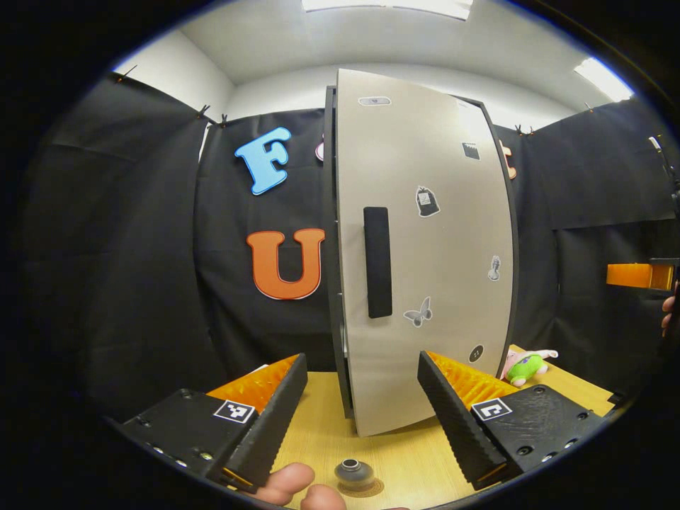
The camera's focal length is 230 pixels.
Question: Depth of pixel (273,149) from the viewer? Reply in plain English.
Answer: Pixel (273,149) lies at roughly 80.0 cm from the camera.

Question: Depth comparison between pixel (528,229) and the wooden table located at (326,425): which is farther? Reply in plain English.
Answer: Between pixel (528,229) and the wooden table located at (326,425), the one lying at greater depth is pixel (528,229).

Question: Tell me how far it is between pixel (445,111) and the wooden table located at (326,425). Reply in plain English.
Answer: The vector from pixel (445,111) to the wooden table located at (326,425) has a length of 87.2 cm.

Question: What distance is pixel (519,316) from the camera at? Reply in plain English.
Answer: The image puts pixel (519,316) at a depth of 76.0 cm.

Question: how far away is pixel (278,263) from the camera in this shot
Reply in plain English.
Answer: Pixel (278,263) lies at roughly 78.4 cm from the camera.

Question: I need the actual distance from pixel (273,149) to pixel (519,316), not the on-screen one. Reply in plain English.
Answer: The actual distance between pixel (273,149) and pixel (519,316) is close to 135.3 cm.

Question: Identify the one closer to the camera: pixel (323,278) or pixel (445,111). Reply in plain English.
Answer: In the depth comparison of pixel (323,278) and pixel (445,111), the closer one is pixel (445,111).

Question: what depth is pixel (441,321) at
Reply in plain English.
Answer: The distance from the camera to pixel (441,321) comes out to 28.2 cm.

